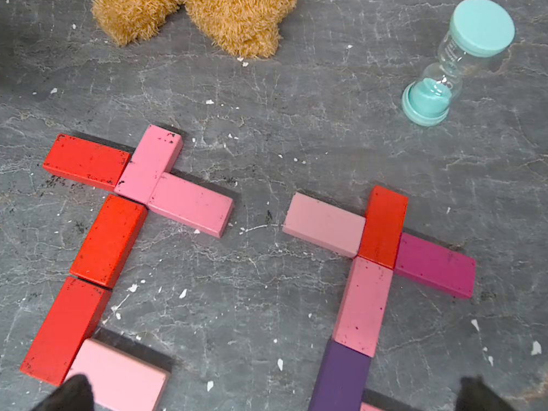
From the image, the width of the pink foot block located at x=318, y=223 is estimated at 3.1 cm.
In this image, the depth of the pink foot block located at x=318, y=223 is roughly 28.5 cm.
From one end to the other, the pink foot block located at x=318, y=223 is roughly 6.0 cm.
